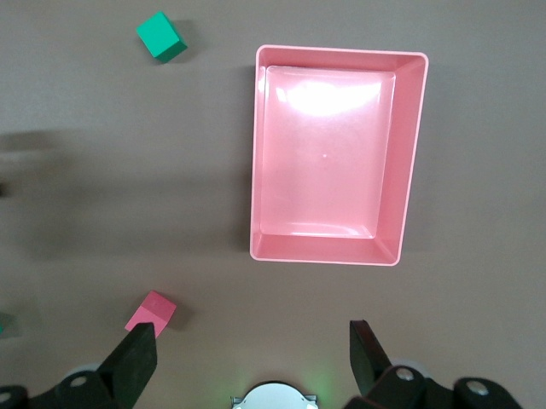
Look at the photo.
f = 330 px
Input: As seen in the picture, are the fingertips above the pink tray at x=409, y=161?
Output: no
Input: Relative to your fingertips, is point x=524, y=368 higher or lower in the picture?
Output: lower
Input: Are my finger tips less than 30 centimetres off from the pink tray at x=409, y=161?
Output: no
